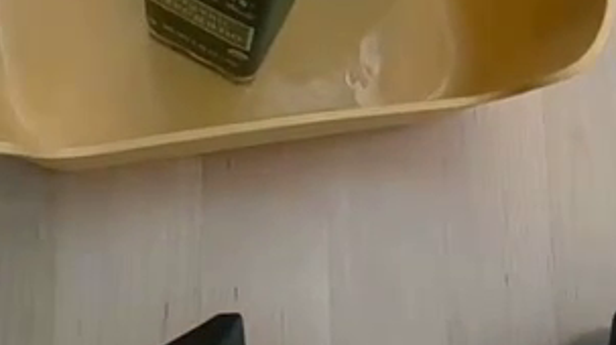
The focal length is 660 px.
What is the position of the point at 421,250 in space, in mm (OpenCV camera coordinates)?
(45, 31, 252)

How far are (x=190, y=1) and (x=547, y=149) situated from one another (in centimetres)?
15.7

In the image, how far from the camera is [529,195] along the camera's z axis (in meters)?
0.266

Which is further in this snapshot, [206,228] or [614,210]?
[614,210]

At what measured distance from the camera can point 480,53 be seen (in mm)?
262

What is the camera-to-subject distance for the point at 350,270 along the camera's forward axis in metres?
0.245

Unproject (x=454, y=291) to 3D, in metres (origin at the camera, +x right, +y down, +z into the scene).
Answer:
(0.057, 0.047, 0.251)

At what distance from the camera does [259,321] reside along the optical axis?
235mm

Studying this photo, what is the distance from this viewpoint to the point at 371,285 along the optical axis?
246mm

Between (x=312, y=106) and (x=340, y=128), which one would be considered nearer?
(x=340, y=128)

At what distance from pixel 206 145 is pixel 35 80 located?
70 mm

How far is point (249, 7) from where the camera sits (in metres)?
0.194

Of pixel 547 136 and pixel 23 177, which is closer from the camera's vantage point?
pixel 23 177

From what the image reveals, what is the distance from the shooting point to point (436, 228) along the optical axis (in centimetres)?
25.5

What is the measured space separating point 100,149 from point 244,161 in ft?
0.224

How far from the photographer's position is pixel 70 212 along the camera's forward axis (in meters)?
0.233

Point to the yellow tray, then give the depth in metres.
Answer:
[226,106], 0.248 metres

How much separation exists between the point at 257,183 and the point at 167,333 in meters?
0.062
